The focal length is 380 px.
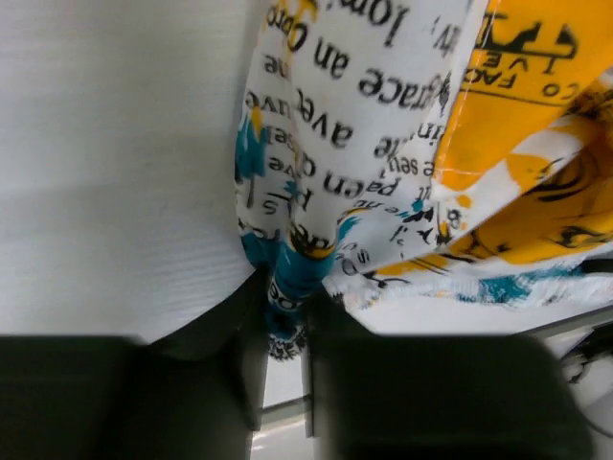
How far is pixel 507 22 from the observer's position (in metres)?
0.081

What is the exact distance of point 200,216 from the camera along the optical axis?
0.410 ft

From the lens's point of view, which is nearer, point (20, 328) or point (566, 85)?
point (566, 85)

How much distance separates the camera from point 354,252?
12.5 cm

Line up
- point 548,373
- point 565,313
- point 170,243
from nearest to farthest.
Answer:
point 548,373
point 170,243
point 565,313

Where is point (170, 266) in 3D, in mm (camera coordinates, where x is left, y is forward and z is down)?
(47, 138, 12)

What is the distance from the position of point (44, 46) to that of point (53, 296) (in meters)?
0.087

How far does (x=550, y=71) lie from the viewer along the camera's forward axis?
0.288 feet

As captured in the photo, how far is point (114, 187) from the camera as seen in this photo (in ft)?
0.353

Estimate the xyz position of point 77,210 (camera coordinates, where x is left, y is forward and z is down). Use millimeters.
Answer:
(65, 109, -7)

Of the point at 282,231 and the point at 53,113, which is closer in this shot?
the point at 53,113

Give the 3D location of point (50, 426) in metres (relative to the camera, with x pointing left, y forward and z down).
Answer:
(0.020, 0.029, 0.015)

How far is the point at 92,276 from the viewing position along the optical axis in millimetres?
130

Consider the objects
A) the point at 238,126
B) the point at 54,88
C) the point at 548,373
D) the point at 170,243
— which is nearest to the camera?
the point at 548,373

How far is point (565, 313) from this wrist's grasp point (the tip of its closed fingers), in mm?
295

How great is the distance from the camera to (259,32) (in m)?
0.089

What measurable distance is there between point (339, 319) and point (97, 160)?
0.076 meters

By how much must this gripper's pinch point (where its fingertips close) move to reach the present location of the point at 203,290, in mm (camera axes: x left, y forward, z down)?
(34, 4, 7)

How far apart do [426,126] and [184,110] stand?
62 mm

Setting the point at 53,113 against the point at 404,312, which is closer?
the point at 53,113

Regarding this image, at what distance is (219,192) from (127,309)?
0.215 ft

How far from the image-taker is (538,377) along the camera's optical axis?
3.2cm

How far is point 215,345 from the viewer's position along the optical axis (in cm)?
7.3

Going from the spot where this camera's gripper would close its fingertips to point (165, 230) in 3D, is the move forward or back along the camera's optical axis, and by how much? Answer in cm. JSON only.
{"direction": "back", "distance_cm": 2.5}

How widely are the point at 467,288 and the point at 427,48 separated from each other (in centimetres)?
13.0

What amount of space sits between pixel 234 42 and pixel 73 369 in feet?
0.269

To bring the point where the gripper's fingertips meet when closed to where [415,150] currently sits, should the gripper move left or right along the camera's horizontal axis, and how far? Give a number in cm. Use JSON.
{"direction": "right", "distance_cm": 3.5}
